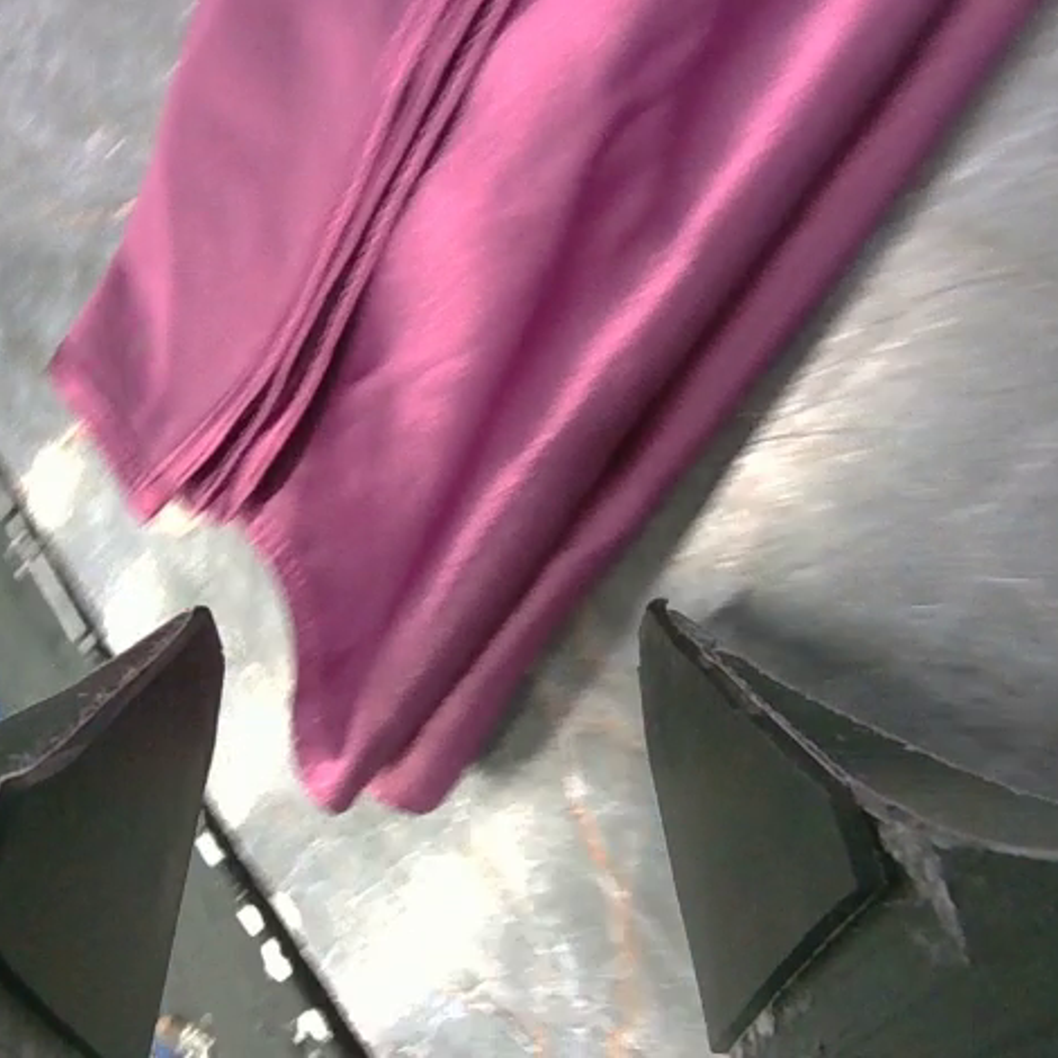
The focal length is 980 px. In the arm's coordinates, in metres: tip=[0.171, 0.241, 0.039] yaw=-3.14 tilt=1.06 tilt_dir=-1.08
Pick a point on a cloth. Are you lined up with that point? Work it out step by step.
Cloth: pixel (518, 192)
Spot straight below the gripper: (504, 619)
Offset right in the picture ≈ -0.001 m
Offset up in the picture ≈ 0.073 m
Picture right, in the arm's axes = (cos(yaw), sin(yaw)) = (cos(-3.14), sin(-3.14)) = (-1.000, -0.002)
Picture up, in the arm's axes = (-sin(yaw), cos(yaw)) = (0.002, -1.000)
Move = offset right · picture right + offset up · picture up = -0.001 · (-1.000, -0.002) + 0.073 · (0.002, -1.000) = (0.001, -0.073) m
Goal = tip + move = (0.171, 0.241) + (0.001, -0.073) = (0.172, 0.168) m
Distance to move = √(0.001² + (-0.073)²) = 0.073 m
Lined up (within 0.02 m)? 0.073 ≥ 0.02, so no
